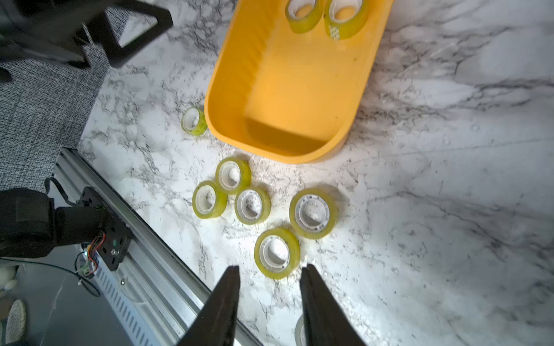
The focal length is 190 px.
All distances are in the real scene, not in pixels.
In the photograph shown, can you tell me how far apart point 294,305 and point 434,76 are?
0.260 m

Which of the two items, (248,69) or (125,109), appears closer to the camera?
(248,69)

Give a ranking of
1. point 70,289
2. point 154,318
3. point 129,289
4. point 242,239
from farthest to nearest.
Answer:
point 70,289 → point 129,289 → point 154,318 → point 242,239

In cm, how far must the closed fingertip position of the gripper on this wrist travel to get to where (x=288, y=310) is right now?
14.9

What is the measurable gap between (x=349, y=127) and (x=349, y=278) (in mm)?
138

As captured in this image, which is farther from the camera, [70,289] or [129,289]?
[70,289]

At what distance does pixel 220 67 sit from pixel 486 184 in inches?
10.95

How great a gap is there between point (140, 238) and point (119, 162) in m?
0.172

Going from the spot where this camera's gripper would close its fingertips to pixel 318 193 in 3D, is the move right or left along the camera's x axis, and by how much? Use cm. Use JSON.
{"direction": "right", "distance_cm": 4.9}

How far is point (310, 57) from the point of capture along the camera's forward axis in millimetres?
248

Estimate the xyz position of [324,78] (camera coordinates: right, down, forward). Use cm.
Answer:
(6.6, -10.2, 23.5)

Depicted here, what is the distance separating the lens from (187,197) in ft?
1.000

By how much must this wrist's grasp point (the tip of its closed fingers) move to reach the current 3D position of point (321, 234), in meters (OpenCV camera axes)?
(0.049, 0.010, 0.097)

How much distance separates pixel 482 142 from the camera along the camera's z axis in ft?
0.546

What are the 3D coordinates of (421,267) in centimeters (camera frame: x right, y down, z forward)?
(13.2, 8.0, 16.9)

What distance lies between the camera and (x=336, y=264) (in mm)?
198

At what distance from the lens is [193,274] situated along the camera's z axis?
0.275 meters

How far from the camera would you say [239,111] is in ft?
0.883

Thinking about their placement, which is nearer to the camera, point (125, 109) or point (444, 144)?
point (444, 144)

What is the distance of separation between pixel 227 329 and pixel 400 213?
0.176m

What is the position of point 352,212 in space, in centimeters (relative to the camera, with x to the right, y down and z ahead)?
(8.4, 4.2, 20.1)

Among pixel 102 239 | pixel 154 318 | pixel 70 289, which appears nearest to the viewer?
pixel 154 318

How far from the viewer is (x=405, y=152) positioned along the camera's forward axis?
189 millimetres

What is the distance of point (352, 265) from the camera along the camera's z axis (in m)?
0.192

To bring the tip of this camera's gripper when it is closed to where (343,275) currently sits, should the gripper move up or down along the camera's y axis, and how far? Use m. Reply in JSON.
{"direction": "down", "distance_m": 0.048}

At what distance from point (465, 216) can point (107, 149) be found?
60.3cm

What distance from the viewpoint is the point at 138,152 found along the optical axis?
0.383 metres
